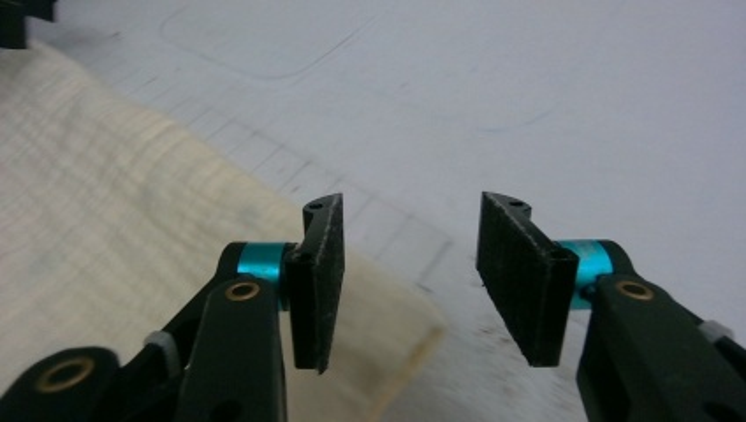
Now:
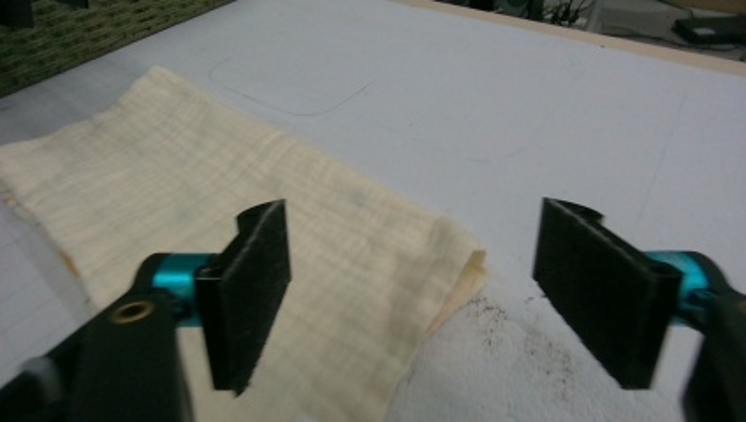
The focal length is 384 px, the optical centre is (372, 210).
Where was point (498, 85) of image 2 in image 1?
[514, 27]
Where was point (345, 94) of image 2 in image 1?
[324, 46]
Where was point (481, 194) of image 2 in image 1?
[494, 176]
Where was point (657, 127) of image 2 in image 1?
[724, 75]
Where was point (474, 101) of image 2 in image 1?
[483, 49]
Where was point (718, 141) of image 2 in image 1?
out of view
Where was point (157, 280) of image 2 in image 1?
on the gripper
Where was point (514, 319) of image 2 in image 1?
hidden
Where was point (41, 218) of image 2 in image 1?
out of view
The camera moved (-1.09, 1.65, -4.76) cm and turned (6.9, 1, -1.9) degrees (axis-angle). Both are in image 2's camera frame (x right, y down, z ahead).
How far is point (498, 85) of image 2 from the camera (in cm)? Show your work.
In image 1: (514, 27)
Lens distortion: small
With the camera's turn undone = (514, 27) rotated by (-6.9, -1, 1.9) degrees = (505, 86)
Parallax in x = 505 − 498 = 7 px, too small to triangulate
Estimated depth ≈ 29.6 cm
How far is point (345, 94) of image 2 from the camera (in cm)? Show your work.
In image 1: (324, 46)
Lens distortion: small
With the camera's turn undone = (324, 46) rotated by (-6.9, -1, 1.9) degrees = (324, 96)
Parallax in x = 324 − 345 = -21 px
Pixels from centre = 324 − 372 = -48 px
Depth = (focal length × move right − pixels from centre × move ahead) ÷ parallax = (384 × (-1.09) − (-48) × (-4.76)) ÷ (-21) = (-418.56 − 228.48) ÷ (-21) = -647.04 ÷ (-21) = 30.8 cm
